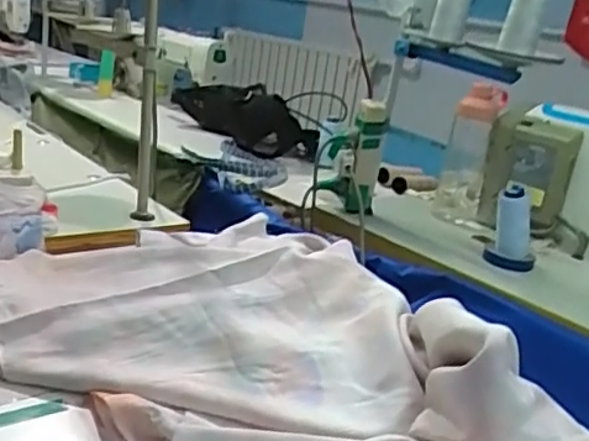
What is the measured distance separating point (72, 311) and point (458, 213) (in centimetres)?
82.5

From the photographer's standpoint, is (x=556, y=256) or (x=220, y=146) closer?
(x=556, y=256)

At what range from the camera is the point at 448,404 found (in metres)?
0.573

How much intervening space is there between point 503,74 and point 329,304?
0.433 m

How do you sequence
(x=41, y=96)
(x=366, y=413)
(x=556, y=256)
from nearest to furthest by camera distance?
(x=366, y=413) < (x=556, y=256) < (x=41, y=96)

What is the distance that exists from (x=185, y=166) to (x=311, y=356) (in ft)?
3.160

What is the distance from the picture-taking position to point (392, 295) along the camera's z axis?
0.774 metres

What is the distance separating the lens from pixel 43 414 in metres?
0.570

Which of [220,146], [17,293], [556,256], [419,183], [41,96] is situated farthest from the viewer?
[41,96]

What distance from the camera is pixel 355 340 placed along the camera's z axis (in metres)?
0.710

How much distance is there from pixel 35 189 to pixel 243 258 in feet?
1.315

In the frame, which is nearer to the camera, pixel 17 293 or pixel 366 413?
pixel 366 413

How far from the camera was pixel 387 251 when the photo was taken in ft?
3.784

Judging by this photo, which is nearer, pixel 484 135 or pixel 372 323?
pixel 372 323

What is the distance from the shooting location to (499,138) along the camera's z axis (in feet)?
4.118

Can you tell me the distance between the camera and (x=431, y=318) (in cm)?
66.0

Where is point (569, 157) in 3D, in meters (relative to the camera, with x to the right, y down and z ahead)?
(0.448, -0.102, 1.163)

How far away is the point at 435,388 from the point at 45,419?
331 mm

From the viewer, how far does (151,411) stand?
539 millimetres

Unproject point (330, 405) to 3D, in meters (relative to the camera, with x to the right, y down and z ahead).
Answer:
(0.033, 0.171, 0.634)

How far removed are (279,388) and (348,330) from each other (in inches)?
4.80

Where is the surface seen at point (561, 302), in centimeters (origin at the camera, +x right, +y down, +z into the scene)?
(37.9, 11.7, 101.0)

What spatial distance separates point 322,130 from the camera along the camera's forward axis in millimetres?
1604
